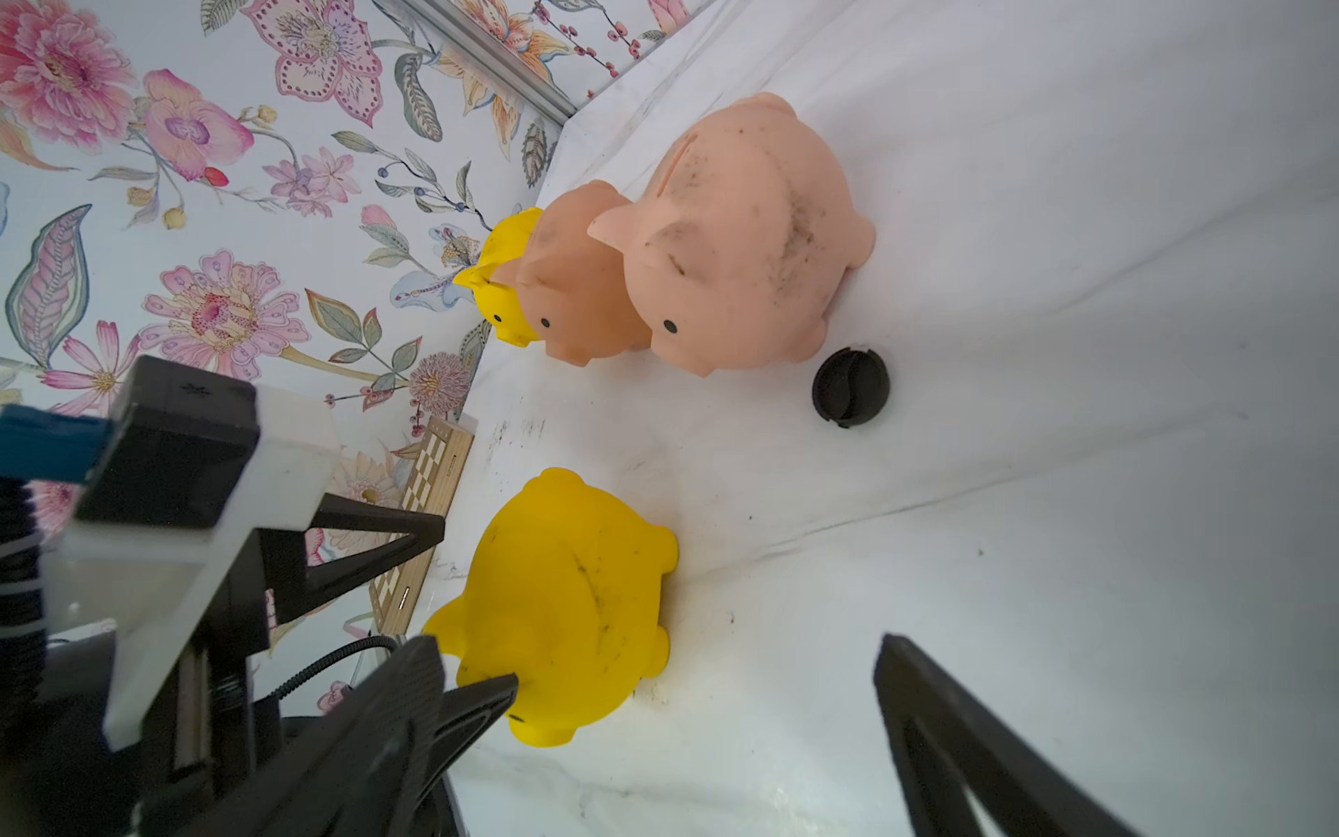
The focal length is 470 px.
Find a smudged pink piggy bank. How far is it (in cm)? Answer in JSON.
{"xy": [741, 236], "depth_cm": 18.5}
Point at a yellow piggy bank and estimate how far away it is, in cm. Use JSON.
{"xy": [555, 612], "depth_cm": 19.8}
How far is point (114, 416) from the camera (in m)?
0.096
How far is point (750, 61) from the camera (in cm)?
37.0
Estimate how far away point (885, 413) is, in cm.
20.5
